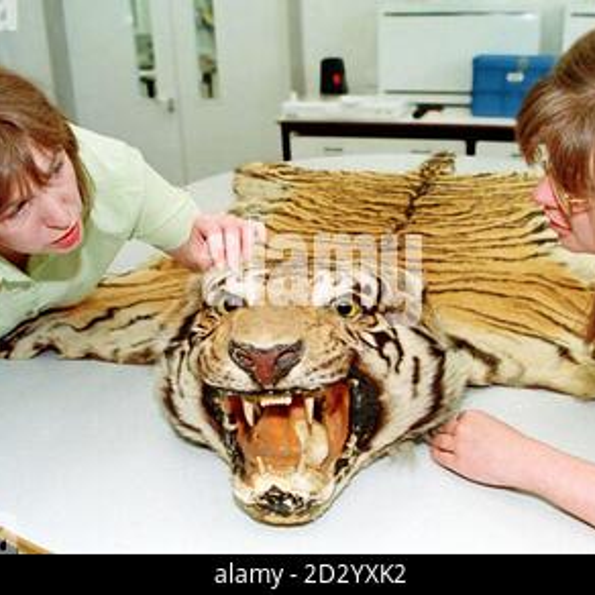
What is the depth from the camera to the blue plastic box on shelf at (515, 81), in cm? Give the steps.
Opposite edges: (472, 61), (555, 61)
Actual span parallel to the image plane ≈ 33.6 cm
Apparent span = 555 − 472 = 83 px
Focal length ≈ 780 px
Distance from the camera = focal length × actual span / apparent span = 780 × 33.6 / 83 = 315.8 cm
